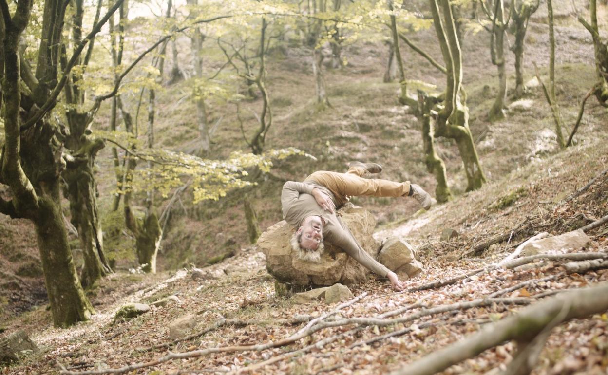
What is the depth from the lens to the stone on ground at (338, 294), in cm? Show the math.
Edges: (324, 301), (352, 293)
True span across the line of sight ≈ 36.2 cm
Apparent span = √((352 - 324)² + (301 - 293)²) = 29 px
Focal length ≈ 390 px
Distance from the camera = focal length × true span / apparent span = 390 × 36.2 / 29 = 486.8 cm
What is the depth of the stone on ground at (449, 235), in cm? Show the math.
Edges: (440, 235), (459, 235)
True span across the line of sight ≈ 34.2 cm
Apparent span = 459 - 440 = 19 px
Distance from the camera = focal length × true span / apparent span = 390 × 34.2 / 19 = 702.0 cm
